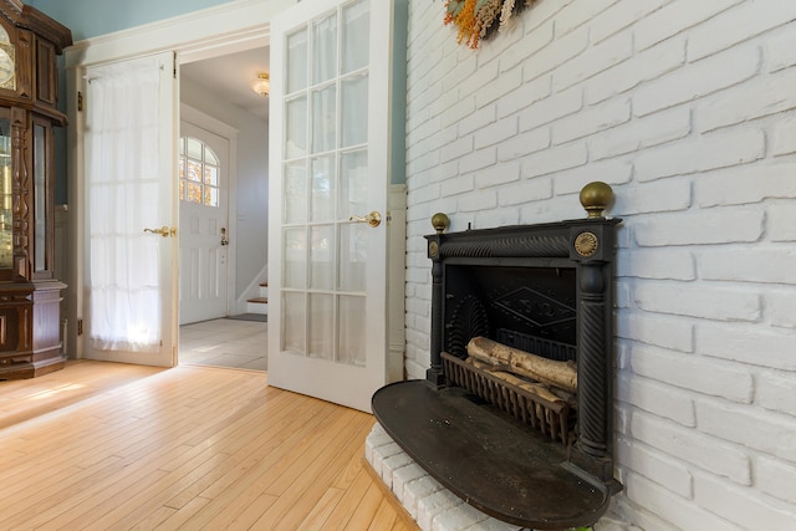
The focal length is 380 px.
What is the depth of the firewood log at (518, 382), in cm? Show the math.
Endpoints: (466, 362), (569, 400)
True span: about 31.3 cm
Span in the image = sqrt((569 - 466)^2 + (400 - 362)^2) = 110 px
Depth = focal length * true span / span in the image = 380 * 31.3 / 110 = 108.1 cm
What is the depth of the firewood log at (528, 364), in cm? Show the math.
Endpoints: (468, 343), (577, 379)
True span: about 34.6 cm
Span in the image = sqrt((577 - 468)^2 + (379 - 343)^2) = 115 px
Depth = focal length * true span / span in the image = 380 * 34.6 / 115 = 114.3 cm
